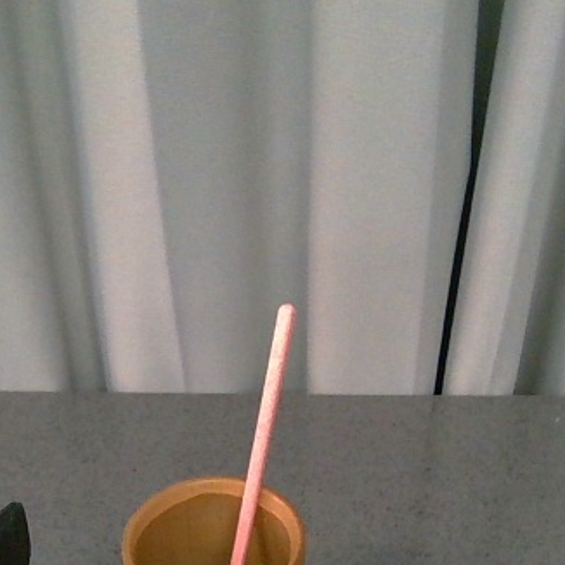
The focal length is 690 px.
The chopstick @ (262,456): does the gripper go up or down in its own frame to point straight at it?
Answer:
down
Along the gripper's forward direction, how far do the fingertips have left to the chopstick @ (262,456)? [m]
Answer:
about 0.184 m
